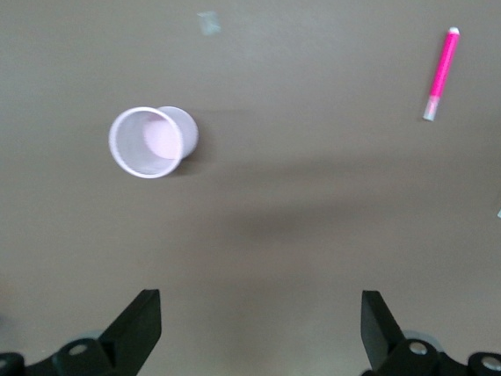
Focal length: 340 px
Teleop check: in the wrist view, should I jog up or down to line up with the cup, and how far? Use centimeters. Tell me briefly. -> About 7.6cm up.
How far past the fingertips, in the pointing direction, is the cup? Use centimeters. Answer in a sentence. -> It's 34.3cm.
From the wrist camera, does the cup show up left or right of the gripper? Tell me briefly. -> Left, no doubt.
